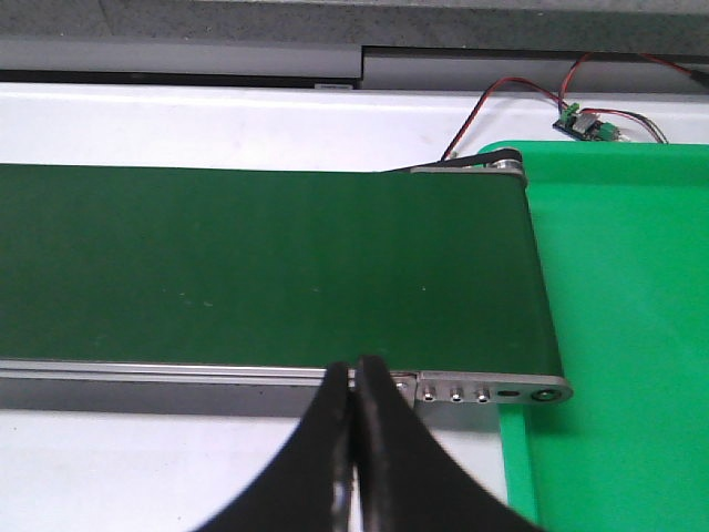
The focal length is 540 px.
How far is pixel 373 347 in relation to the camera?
11.65 inches

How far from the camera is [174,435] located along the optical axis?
334 mm

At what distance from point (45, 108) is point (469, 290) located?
1.448ft

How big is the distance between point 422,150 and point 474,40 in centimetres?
10.6

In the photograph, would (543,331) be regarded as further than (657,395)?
No

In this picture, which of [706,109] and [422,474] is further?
[706,109]

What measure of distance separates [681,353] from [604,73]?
0.293 m

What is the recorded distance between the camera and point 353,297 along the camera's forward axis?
0.315 metres

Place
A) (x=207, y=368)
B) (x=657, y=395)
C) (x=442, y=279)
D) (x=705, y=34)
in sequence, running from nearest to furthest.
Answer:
1. (x=207, y=368)
2. (x=442, y=279)
3. (x=657, y=395)
4. (x=705, y=34)

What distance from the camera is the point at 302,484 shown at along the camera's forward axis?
7.0 cm

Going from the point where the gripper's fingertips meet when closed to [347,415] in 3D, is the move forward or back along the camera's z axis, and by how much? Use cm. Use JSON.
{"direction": "back", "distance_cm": 2.8}

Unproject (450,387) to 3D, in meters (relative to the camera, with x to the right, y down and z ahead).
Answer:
(0.052, 0.070, 0.286)

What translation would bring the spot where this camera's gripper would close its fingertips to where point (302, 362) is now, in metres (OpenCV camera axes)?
(-0.028, 0.027, 0.174)

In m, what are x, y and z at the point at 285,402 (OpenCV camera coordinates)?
(-0.039, 0.090, 0.329)

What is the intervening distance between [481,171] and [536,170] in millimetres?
99

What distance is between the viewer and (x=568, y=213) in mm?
439

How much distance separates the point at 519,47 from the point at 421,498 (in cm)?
49.4

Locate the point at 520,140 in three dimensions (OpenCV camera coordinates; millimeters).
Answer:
(139, -93, 451)

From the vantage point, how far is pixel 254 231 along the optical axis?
1.136 feet

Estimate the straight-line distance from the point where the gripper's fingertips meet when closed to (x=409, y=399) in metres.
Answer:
0.189

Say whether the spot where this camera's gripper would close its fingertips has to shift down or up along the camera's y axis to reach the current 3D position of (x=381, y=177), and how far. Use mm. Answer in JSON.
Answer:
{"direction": "up", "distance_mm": 84}

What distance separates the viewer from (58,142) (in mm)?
493

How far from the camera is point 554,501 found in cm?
30.7

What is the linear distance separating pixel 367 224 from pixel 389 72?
0.809ft

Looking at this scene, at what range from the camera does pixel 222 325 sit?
0.305m

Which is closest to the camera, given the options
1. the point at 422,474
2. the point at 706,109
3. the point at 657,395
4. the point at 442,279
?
the point at 422,474

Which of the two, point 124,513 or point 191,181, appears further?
point 191,181
